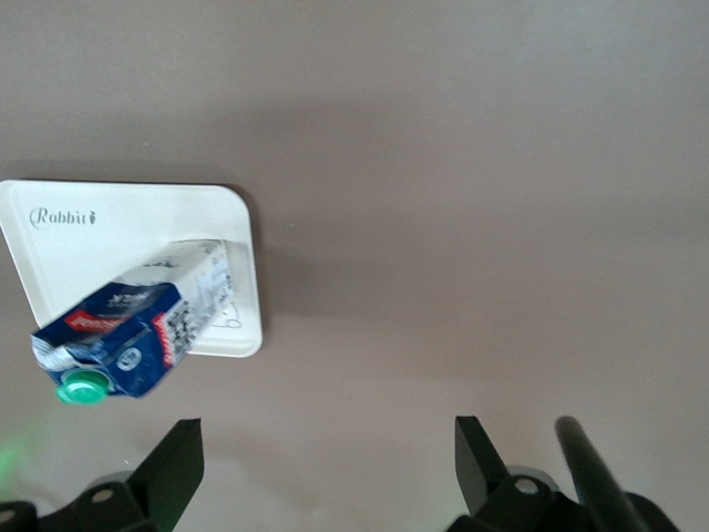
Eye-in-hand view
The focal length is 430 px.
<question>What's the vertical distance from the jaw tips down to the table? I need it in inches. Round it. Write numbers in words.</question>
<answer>Twelve inches.</answer>
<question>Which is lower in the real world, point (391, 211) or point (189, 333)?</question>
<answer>Point (391, 211).</answer>
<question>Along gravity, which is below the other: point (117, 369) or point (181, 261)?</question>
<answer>Point (181, 261).</answer>
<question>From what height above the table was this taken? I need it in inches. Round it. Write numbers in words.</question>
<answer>Seventeen inches.</answer>
